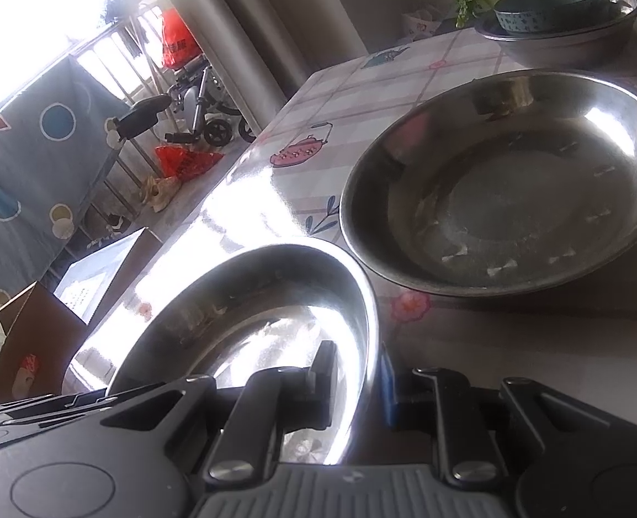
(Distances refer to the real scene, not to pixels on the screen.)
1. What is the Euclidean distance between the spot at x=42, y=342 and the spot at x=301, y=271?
Approximately 21.3 inches.
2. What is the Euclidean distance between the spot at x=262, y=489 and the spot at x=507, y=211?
Approximately 8.2 inches.
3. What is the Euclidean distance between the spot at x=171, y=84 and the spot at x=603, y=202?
Approximately 95.6 inches.
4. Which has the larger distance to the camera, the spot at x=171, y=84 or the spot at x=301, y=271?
The spot at x=171, y=84.
